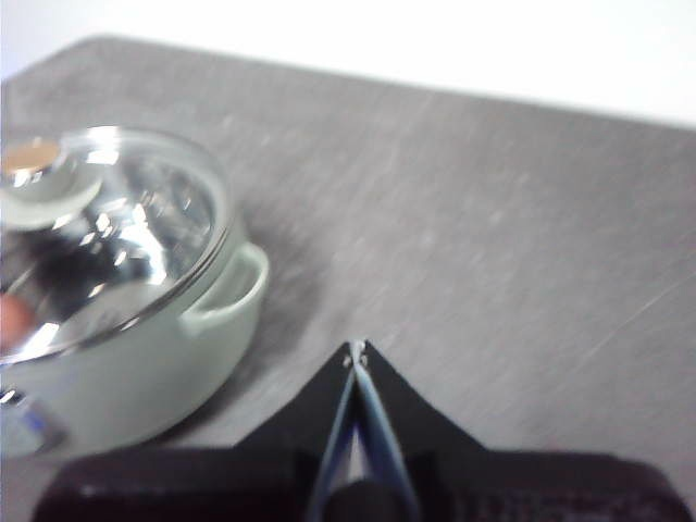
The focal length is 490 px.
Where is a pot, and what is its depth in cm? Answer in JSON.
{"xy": [134, 266], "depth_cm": 46.5}
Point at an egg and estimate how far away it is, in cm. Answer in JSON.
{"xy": [17, 320], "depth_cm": 37.4}
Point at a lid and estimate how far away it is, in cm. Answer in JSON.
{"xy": [116, 214], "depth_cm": 43.6}
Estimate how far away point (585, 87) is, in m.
0.69
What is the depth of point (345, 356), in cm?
11.9
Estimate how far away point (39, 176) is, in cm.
30.3
